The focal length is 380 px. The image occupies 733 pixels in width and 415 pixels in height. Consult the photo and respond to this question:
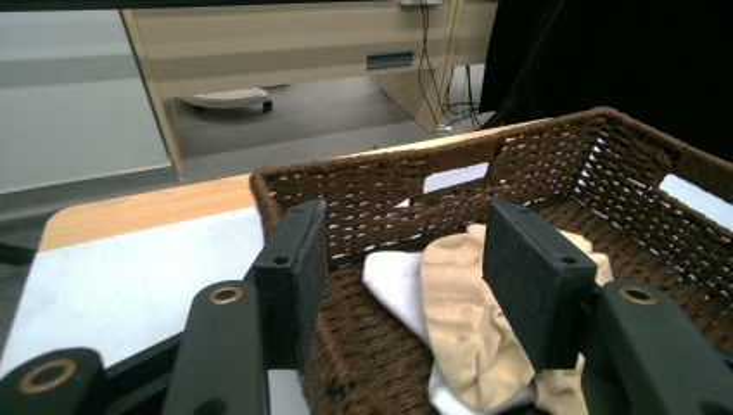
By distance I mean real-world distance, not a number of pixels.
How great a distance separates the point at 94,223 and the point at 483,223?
0.430 metres

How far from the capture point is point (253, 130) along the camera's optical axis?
182.1 cm

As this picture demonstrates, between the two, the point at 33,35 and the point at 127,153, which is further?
the point at 127,153

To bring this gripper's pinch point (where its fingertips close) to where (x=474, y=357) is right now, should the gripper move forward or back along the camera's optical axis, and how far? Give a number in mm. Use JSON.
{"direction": "forward", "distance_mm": 141}

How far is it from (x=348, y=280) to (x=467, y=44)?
1621mm

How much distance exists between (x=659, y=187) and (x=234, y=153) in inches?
61.70

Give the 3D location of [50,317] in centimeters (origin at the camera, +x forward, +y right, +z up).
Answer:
(30.9, -26.3, -9.1)

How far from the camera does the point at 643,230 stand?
1.279 ft

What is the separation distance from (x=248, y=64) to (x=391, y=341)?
132.9 cm

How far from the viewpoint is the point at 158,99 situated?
1.290 meters

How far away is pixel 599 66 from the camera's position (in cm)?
135.3

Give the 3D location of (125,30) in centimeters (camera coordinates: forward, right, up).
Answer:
(112.4, -73.1, 53.6)

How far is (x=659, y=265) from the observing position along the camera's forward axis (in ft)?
1.244

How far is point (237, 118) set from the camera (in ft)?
6.247

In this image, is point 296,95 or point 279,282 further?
point 296,95

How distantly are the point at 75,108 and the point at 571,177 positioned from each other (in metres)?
1.432

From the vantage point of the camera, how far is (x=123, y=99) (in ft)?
4.071

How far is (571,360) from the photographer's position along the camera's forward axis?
76 millimetres

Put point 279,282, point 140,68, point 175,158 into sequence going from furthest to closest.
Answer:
1. point 175,158
2. point 140,68
3. point 279,282

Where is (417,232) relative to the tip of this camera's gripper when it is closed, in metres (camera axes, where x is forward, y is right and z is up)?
(0.268, 0.041, -0.018)

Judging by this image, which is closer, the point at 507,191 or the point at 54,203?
the point at 507,191

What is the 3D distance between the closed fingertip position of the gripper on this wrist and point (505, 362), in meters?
0.189

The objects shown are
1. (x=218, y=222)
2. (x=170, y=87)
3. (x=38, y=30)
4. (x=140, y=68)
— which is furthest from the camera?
(x=170, y=87)

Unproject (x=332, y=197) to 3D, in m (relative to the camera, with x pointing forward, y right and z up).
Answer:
(0.313, -0.029, 0.008)

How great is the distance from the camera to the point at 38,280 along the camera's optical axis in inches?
13.25

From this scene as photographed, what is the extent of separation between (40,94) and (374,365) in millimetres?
1402

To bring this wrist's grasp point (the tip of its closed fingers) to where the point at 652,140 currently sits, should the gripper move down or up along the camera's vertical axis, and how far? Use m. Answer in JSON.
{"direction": "up", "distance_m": 0.073}
